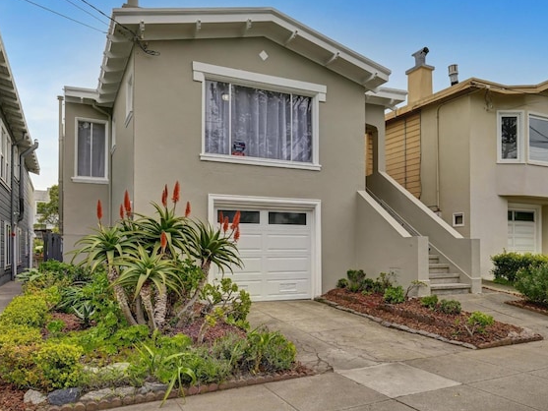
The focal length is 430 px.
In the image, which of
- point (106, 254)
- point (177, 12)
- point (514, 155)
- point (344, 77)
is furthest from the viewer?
point (514, 155)

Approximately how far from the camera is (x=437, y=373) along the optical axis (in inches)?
203

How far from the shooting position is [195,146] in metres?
9.03

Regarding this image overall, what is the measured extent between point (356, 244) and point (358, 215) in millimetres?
693

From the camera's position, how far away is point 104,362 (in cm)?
454

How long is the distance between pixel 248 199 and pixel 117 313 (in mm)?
4224

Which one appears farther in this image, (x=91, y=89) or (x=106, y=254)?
(x=91, y=89)

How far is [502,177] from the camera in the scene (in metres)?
12.6

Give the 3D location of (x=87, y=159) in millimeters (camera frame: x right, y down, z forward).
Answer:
(-5308, -1299, 12210)

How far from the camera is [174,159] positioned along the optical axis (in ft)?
29.0

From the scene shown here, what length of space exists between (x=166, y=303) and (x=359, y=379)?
265cm

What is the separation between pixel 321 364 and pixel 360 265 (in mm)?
5304

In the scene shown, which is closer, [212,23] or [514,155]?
[212,23]

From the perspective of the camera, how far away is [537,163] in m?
12.8

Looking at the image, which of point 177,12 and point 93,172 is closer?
point 177,12

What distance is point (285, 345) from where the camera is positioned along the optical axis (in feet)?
16.7

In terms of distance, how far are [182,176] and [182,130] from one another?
95cm

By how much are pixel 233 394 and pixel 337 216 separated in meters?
6.66

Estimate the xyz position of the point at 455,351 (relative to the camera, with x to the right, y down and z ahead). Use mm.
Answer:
(2544, 2055, 6163)

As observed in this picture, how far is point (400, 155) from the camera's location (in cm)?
1499

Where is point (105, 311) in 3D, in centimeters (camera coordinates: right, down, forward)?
(-230, 145, 588)

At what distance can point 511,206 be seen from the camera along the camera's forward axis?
13.4 metres

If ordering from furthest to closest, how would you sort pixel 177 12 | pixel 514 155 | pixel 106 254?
pixel 514 155, pixel 177 12, pixel 106 254
